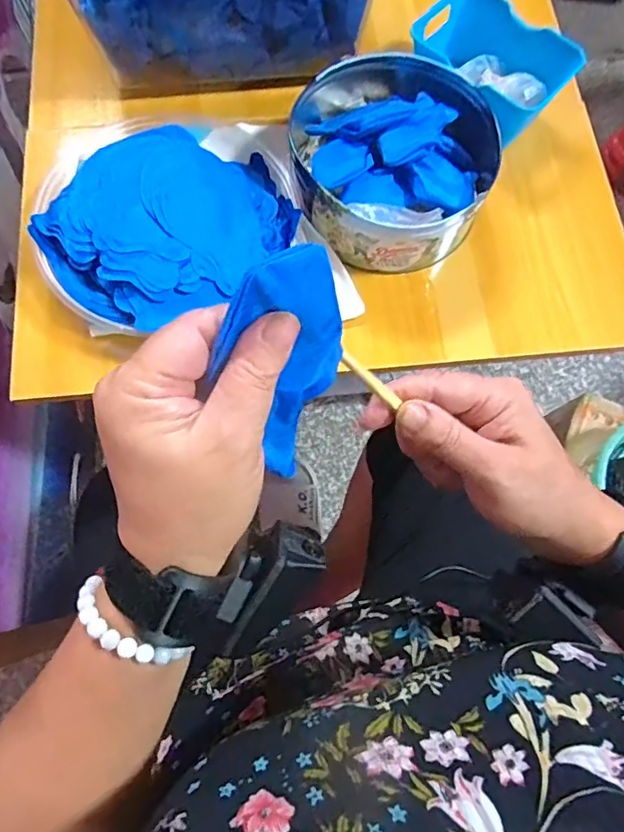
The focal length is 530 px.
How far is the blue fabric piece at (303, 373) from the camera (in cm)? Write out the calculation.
Edge pixels: (312, 244), (284, 477)
Physical span ≈ 10.0 cm
Span in pixels = √((312 − 284)² + (477 − 244)²) = 235 px
Depth = focal length × physical span / span in pixels = 530 × 10.0 / 235 = 22.6 cm
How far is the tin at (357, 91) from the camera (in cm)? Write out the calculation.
Edge pixels: (395, 51), (395, 273)
Physical span ≈ 21.8 cm
Span in pixels = 273 − 51 = 222 px
Depth = focal length × physical span / span in pixels = 530 × 21.8 / 222 = 52.0 cm
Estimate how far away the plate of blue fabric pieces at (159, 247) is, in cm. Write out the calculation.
Edge pixels: (27, 226), (297, 226)
Physical span ≈ 25.4 cm
Span in pixels = 297 − 27 = 270 px
Depth = focal length × physical span / span in pixels = 530 × 25.4 / 270 = 49.9 cm
